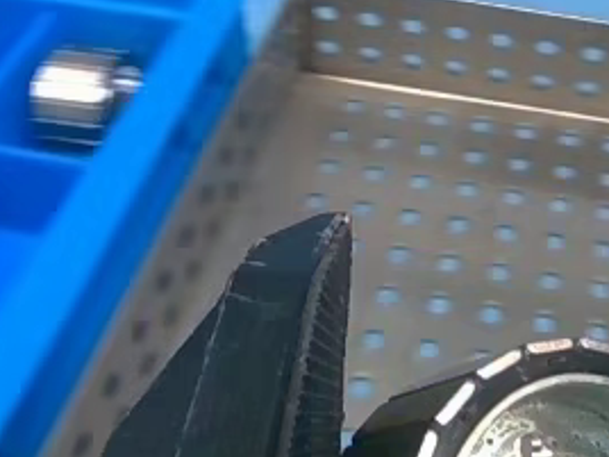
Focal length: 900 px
point [553, 42] camera depth (cm): 28
camera-to-point [469, 303] distance (cm): 27
lens-to-point [446, 328] distance (cm): 26
front-most of point [507, 439], point [146, 233]: point [507, 439]
foreground pick, point [167, 453] vs point [407, 187]: point [167, 453]
spatial distance point [446, 328] to point [469, 303] (cm): 1
